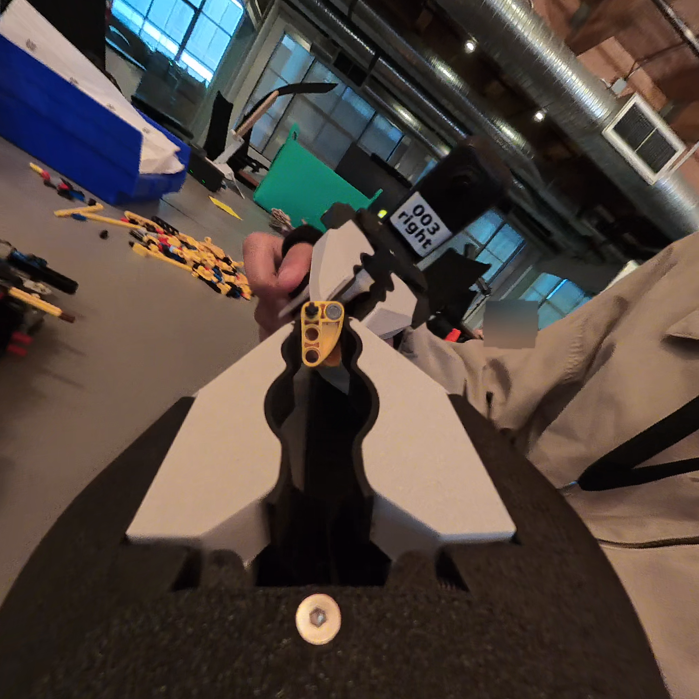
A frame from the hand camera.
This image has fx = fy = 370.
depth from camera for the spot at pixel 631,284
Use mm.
Roughly 363 mm from the viewpoint.
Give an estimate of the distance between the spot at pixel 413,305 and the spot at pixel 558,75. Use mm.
That's roughly 4017 mm.
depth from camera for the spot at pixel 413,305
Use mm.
Looks like 231 mm.
